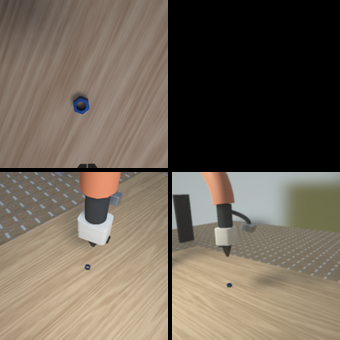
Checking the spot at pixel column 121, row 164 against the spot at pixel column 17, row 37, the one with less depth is the spot at pixel column 17, row 37.
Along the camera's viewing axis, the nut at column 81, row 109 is 23.5 centimeters out.
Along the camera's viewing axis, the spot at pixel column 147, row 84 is 23.2 centimeters out.
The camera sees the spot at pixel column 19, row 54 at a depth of 22.6 centimeters.
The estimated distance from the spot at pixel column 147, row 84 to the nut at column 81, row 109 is 9.3 centimeters.
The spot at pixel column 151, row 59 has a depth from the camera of 22.5 centimeters.
